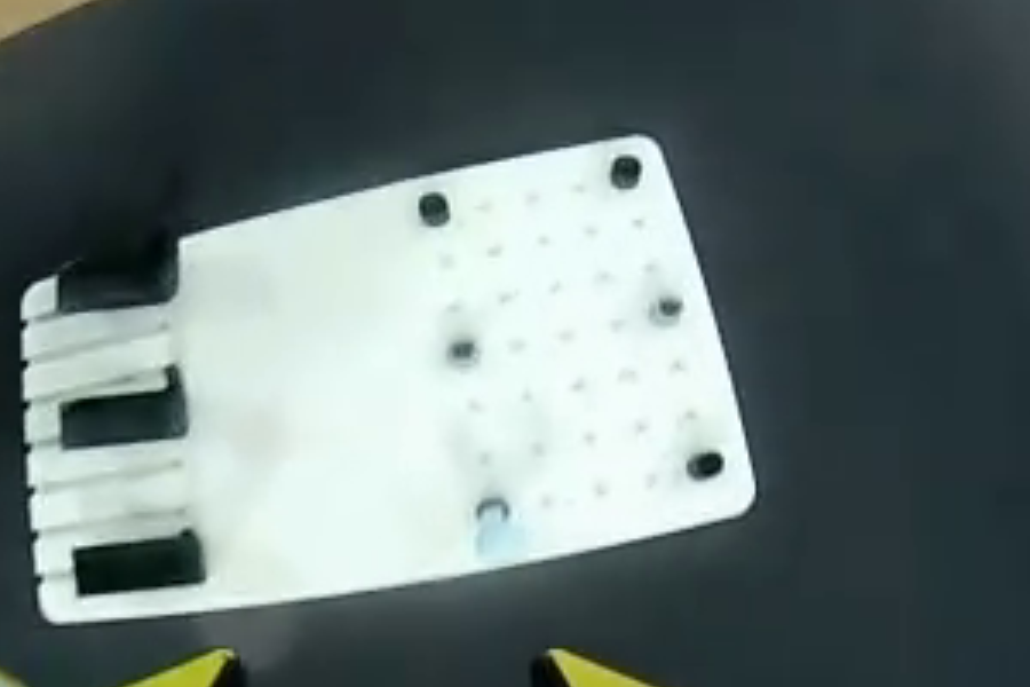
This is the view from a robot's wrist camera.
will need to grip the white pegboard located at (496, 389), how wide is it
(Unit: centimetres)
15.5 cm

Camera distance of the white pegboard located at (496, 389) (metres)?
0.272 m

